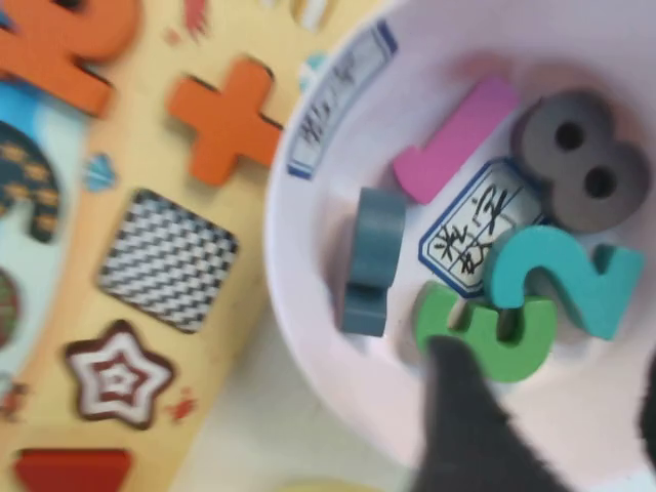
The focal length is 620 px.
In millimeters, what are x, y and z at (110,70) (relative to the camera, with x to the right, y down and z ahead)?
(-64, -53, 182)

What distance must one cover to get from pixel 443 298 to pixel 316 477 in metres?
0.067

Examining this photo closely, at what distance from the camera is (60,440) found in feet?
0.634

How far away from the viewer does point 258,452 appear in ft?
0.626

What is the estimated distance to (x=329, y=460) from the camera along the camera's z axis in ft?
0.622

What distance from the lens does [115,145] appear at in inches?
7.26

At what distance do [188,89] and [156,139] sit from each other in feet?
0.058

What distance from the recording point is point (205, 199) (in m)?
0.185

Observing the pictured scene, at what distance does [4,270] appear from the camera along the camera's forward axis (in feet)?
0.618

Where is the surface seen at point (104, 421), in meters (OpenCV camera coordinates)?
(-0.069, 0.052, 0.192)

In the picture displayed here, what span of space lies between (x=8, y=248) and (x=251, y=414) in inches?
3.46

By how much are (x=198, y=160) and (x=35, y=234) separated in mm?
55

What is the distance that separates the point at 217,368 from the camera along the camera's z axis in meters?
0.189

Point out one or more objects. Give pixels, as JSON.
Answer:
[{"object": "pink bowl", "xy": [306, 236]}]

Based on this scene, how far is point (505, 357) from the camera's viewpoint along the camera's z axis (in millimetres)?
178
